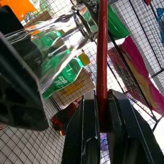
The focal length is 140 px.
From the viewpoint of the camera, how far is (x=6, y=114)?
66 mm

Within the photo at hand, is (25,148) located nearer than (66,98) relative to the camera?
Yes

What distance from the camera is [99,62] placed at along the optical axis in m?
0.084

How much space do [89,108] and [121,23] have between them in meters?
0.145

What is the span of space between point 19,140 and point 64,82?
0.459 feet

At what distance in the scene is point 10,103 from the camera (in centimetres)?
6.4

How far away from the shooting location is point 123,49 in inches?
7.26

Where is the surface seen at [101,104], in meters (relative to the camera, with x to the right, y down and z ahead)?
(0.012, 0.013, 0.079)

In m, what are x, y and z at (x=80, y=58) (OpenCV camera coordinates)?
(-0.004, -0.053, 0.305)

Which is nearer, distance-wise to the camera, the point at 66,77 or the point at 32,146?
the point at 32,146

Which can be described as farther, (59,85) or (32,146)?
(59,85)

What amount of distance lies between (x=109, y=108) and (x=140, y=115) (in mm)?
16

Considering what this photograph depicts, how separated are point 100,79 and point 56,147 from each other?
262mm

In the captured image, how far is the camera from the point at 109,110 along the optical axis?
0.244 ft

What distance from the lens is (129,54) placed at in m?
0.183

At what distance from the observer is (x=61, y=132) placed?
337 millimetres

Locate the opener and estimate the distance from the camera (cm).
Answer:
(102, 61), 8.4 cm

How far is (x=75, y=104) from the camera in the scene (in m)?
0.331
